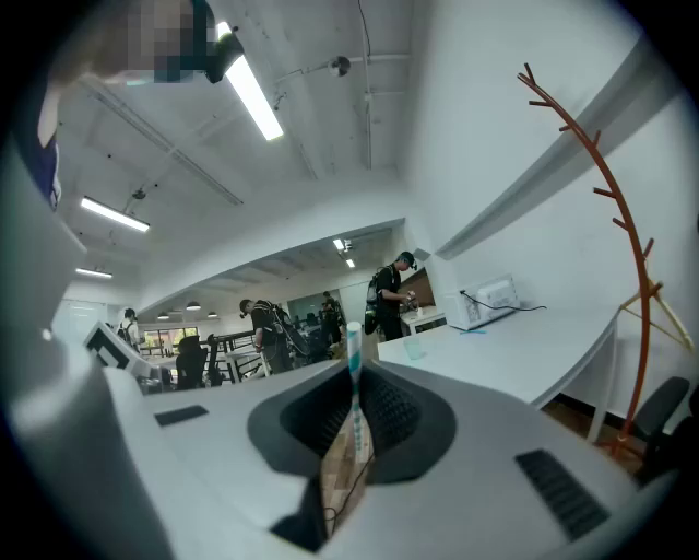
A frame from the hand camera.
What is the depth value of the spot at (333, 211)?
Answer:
2.41 m
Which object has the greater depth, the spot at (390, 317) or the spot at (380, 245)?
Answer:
the spot at (380, 245)
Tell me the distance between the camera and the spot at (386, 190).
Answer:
2.37 m
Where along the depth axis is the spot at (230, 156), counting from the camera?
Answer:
1.75 m
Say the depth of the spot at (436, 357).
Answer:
0.68 m
